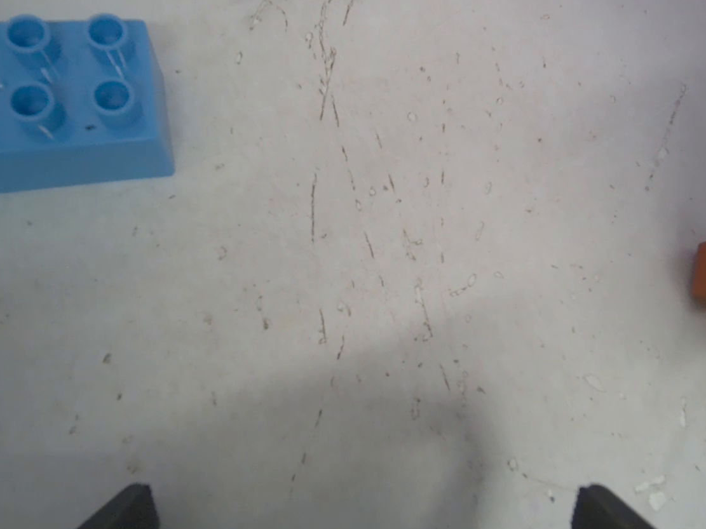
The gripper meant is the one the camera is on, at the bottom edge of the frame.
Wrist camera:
From the hand's current position, the long light-blue studded plastic brick located at (34, 97) is to the left.
Along where the gripper points, the separation between its tips and the long light-blue studded plastic brick located at (34, 97) is 39 millimeters.
